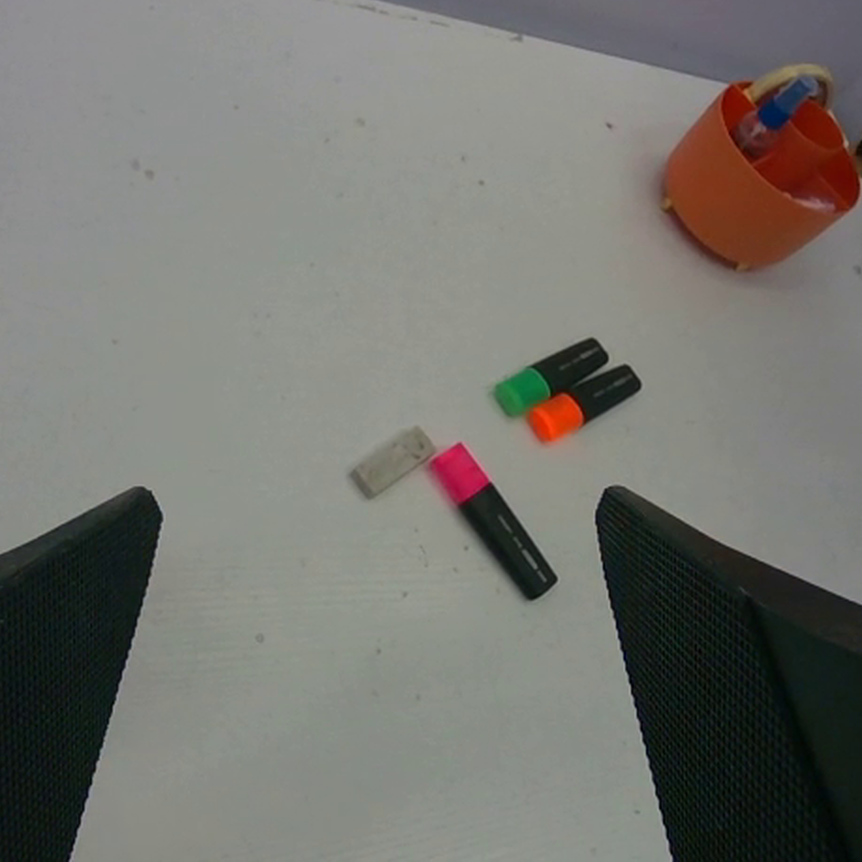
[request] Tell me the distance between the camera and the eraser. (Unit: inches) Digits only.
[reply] 17.4
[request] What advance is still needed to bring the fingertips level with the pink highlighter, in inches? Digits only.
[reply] 6.7
